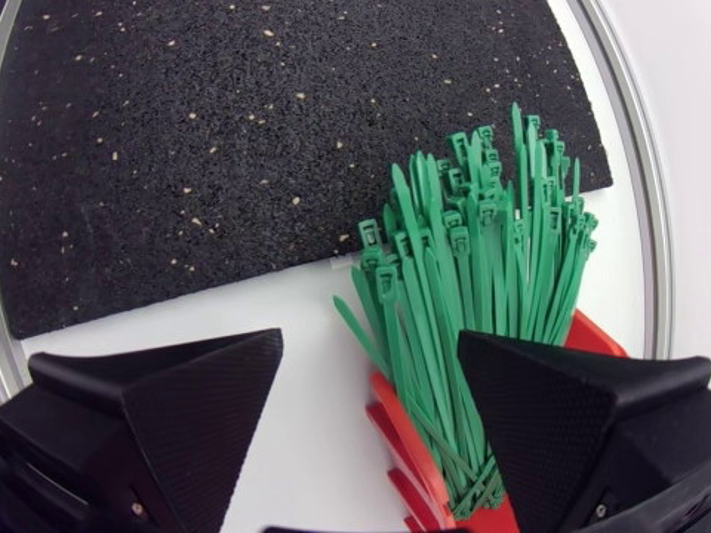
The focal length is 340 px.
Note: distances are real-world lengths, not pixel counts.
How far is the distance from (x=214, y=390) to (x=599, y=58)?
515 mm

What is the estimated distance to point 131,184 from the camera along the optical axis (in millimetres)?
177

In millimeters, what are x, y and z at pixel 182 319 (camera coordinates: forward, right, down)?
(199, -113, 35)

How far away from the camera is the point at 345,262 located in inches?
8.85

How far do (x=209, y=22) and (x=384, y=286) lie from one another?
0.223m

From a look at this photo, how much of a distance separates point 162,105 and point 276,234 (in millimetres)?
120

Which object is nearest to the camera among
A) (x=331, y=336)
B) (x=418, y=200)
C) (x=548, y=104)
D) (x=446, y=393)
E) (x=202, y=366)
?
(x=202, y=366)

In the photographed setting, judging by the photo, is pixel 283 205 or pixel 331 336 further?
pixel 331 336

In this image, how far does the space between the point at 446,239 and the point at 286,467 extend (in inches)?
8.21

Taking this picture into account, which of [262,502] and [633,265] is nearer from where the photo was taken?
[262,502]

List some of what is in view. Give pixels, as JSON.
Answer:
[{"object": "green cable ties", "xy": [470, 253]}]

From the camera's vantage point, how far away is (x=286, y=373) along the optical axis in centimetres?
22.1

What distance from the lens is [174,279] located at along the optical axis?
0.618ft

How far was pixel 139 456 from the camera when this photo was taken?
42mm

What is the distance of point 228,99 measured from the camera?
18.9 centimetres

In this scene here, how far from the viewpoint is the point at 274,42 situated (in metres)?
0.193

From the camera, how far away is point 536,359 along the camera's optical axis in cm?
6.4

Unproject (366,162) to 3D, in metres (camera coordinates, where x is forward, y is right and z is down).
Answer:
(0.215, 0.007, -0.069)
